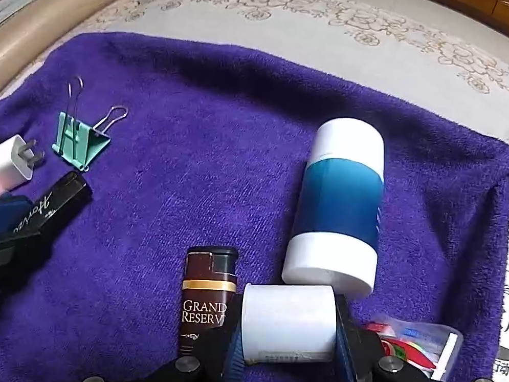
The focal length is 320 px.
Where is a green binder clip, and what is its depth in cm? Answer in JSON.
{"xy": [80, 139], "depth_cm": 15.2}
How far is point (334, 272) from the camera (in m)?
0.104
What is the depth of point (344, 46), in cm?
24.0
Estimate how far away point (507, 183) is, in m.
0.128
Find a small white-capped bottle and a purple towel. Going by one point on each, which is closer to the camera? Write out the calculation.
Small white-capped bottle: at (288, 325), depth ≈ 9.8 cm
Purple towel: at (205, 121), depth ≈ 18.0 cm
Compare the depths: 9.8 < 18.0
Answer: small white-capped bottle
